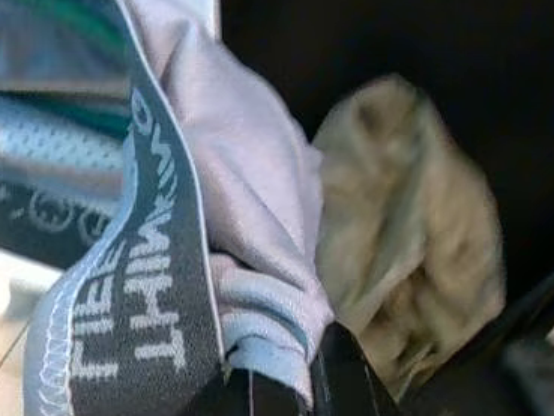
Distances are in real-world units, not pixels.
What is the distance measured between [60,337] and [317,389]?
0.157 ft

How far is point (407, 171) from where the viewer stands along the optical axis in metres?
0.935

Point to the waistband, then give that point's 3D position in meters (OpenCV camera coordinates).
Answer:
[138,286], at (-0.023, 0.013, 0.099)

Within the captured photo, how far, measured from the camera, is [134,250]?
0.341ft

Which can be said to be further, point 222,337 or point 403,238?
point 403,238

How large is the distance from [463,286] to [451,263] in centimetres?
3.7

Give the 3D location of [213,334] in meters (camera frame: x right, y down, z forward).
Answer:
(-0.010, 0.020, 0.093)

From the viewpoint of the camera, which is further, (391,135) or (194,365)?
(391,135)

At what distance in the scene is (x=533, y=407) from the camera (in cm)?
83.4

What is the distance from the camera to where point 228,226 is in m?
0.110

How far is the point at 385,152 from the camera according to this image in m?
0.946

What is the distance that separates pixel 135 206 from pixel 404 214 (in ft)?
2.638

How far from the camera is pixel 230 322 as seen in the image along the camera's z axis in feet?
0.299

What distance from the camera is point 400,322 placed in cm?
89.8

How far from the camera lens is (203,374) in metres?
0.091

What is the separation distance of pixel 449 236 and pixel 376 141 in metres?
0.183

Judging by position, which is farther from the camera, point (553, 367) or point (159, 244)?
point (553, 367)

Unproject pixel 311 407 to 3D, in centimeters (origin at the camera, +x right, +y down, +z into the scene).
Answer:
(0.4, 2.6, 7.8)
